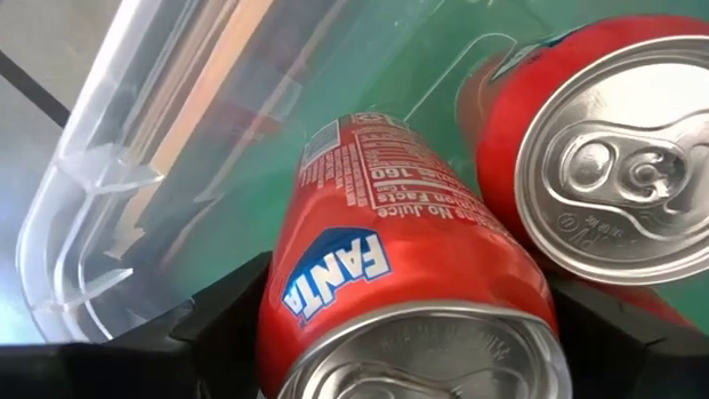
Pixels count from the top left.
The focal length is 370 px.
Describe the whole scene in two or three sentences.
A red Fanta can is close to the camera, between the dark fingers of a gripper. Another red can with a silver top sits to its right. Behind them are a clear plastic container and a green surface.
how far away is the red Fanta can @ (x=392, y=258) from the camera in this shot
2.3 inches
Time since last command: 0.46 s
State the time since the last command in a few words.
0.46 s
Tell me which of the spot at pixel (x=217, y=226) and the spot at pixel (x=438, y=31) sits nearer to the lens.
The spot at pixel (x=438, y=31)
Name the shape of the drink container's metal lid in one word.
Round
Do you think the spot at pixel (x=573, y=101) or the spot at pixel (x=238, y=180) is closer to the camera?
The spot at pixel (x=573, y=101)
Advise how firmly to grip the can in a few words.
Gently, to avoid denting it.
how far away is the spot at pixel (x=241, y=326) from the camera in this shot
2.9 inches
